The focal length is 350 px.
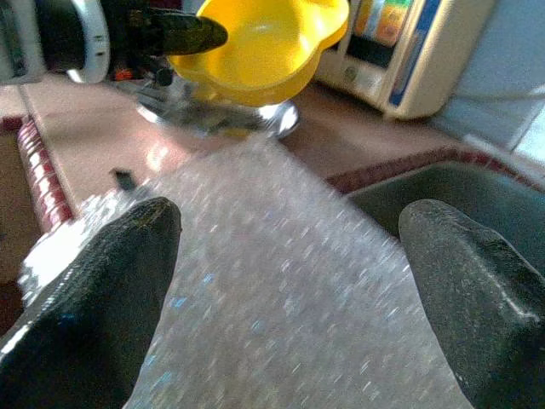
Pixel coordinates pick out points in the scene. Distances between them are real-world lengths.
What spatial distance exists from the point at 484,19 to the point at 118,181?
48.2cm

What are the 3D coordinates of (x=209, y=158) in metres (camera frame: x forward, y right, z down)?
(0.239, -0.043, -0.029)

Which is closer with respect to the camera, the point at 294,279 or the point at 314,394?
the point at 314,394

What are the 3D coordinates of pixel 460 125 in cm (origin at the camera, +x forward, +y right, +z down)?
(51.2, 28.6, -11.2)

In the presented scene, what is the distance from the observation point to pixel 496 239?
0.229ft

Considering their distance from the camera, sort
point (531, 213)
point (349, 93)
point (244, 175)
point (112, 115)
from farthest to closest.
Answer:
point (349, 93) → point (531, 213) → point (112, 115) → point (244, 175)

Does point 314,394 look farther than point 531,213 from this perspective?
No

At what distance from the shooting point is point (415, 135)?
1.486 feet

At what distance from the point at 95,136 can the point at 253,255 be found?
216mm

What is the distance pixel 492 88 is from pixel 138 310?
0.57m

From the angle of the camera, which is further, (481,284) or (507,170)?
(507,170)

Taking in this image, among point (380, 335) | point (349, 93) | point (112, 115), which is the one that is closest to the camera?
point (380, 335)

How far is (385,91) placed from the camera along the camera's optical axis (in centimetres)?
44.4

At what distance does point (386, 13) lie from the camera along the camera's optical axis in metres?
0.42

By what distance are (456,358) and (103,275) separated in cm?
7.4

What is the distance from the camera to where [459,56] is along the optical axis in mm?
433

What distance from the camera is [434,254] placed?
80mm

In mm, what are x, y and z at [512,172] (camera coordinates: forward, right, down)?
(421, 301, -34)

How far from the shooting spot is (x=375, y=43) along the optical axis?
0.44 m

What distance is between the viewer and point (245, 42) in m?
0.32

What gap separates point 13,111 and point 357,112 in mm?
403

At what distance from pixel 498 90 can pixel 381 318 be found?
1.558 ft

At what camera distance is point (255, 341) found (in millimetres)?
144
